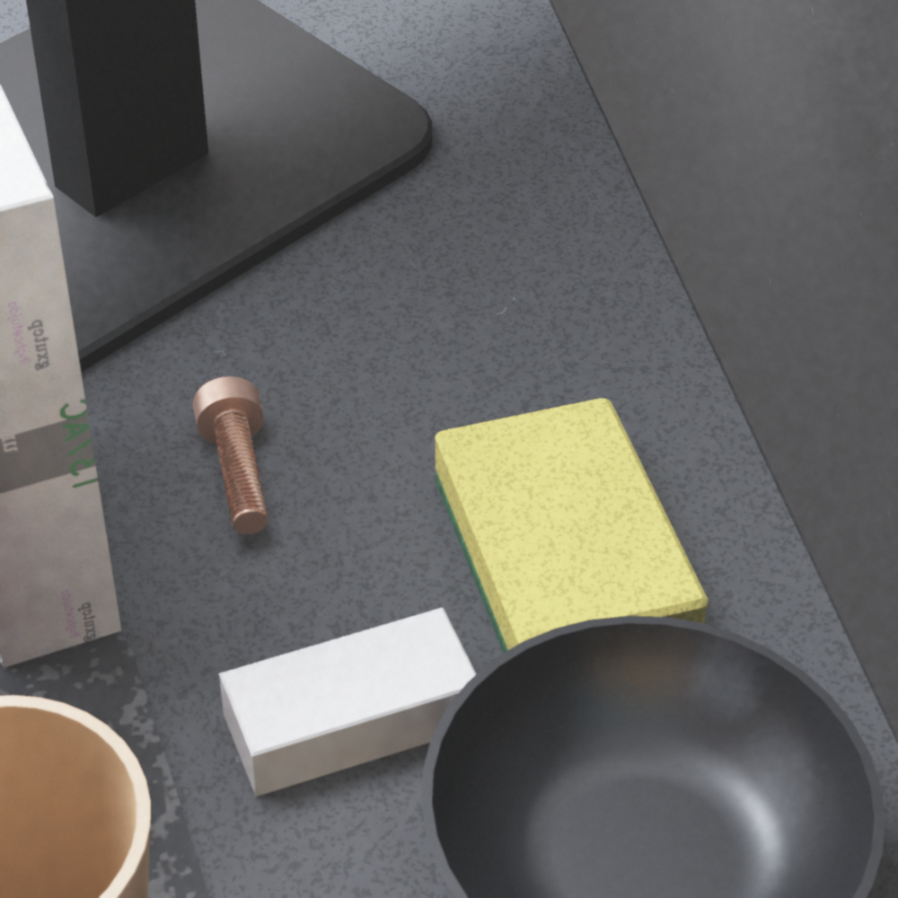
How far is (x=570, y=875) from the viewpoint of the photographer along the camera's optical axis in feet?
2.028

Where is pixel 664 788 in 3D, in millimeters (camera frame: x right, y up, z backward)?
(64, -101, -639)

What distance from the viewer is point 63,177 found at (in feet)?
2.653

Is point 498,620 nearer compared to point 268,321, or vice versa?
point 498,620

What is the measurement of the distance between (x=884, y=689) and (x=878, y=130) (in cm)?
28.7

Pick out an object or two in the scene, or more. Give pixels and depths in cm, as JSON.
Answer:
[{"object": "sponge", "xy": [561, 523], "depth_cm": 68.4}]

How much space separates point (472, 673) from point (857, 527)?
0.483 m

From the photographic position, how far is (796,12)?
105.0 centimetres

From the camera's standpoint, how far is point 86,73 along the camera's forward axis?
2.501 feet

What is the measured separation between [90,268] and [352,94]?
140 mm

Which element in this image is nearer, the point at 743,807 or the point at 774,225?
the point at 743,807

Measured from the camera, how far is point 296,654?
650mm

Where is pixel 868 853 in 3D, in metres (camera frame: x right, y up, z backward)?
(0.115, -0.110, -0.590)

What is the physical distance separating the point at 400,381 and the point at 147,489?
0.099m

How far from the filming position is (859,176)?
1005 millimetres

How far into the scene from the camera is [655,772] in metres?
0.643

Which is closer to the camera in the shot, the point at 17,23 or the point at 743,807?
the point at 743,807

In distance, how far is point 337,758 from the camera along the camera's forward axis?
64.1 centimetres
